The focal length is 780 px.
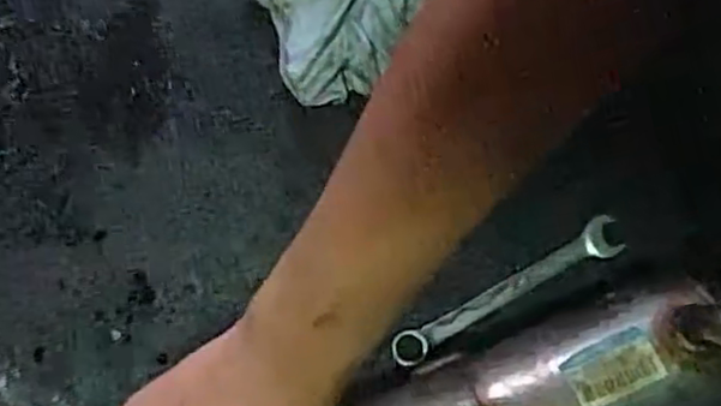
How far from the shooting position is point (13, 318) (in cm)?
48.5

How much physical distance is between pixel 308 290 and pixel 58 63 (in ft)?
0.987

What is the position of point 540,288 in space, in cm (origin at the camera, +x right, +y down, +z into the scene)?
(11.6, 5.5, 51.6)

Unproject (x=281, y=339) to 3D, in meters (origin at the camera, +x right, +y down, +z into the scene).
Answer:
(-0.034, 0.058, 0.340)

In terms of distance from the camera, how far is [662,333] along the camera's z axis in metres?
0.420

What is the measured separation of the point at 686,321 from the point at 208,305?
0.278 metres

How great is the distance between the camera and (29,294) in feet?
1.608

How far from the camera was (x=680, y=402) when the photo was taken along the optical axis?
41.2 cm

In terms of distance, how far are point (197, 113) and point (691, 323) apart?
1.085 ft

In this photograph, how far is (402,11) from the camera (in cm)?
51.3

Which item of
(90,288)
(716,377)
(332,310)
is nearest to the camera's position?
(332,310)

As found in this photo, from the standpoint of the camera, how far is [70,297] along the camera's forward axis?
0.492m

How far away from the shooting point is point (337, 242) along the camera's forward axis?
0.323 metres

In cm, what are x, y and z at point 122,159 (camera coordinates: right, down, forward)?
(-16.1, -3.0, 52.3)

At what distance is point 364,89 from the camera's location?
523mm

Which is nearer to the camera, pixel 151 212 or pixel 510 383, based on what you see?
pixel 510 383

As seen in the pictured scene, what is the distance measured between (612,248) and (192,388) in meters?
0.293

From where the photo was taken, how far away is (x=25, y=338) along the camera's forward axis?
1.584ft

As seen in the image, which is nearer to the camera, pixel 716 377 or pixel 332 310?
pixel 332 310

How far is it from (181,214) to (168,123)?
65mm

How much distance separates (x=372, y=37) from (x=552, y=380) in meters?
0.243

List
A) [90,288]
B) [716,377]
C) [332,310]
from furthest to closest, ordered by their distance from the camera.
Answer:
[90,288]
[716,377]
[332,310]
